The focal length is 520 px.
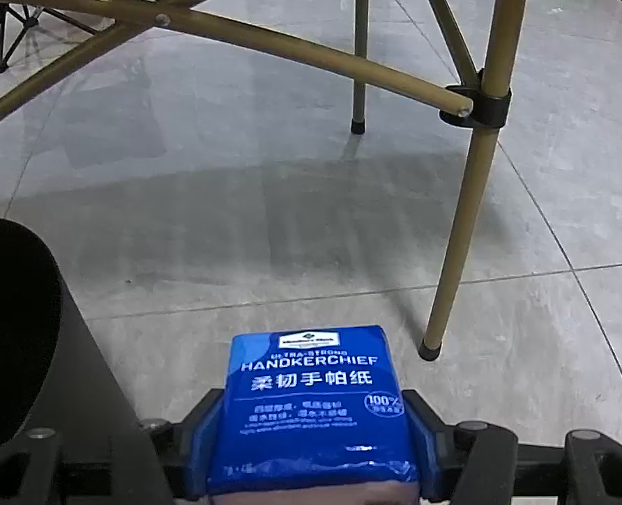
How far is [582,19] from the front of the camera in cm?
134.8

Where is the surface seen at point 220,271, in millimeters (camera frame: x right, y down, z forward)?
(-113, 23, 644)

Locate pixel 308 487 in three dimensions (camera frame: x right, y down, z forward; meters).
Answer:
(-0.001, 0.047, 0.097)

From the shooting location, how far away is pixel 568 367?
1.795ft

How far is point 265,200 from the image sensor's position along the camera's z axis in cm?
73.1

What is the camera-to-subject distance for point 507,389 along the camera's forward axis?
53.1cm

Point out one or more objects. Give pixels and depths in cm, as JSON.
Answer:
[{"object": "tissue pack", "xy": [312, 416], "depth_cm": 11.4}]

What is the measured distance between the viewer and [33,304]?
1.196 ft

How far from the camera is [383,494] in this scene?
0.321 feet

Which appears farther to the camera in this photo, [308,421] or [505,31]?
[505,31]

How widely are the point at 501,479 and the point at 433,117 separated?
88.2 cm

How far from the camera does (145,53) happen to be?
1.074m

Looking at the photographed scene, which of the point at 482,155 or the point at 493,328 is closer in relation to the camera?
the point at 482,155

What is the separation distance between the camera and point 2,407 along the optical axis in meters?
0.434

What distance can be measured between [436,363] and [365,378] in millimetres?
454

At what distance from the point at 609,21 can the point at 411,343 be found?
1460mm

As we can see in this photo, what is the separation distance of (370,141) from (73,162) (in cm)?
49.9

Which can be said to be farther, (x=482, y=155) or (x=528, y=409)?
(x=528, y=409)
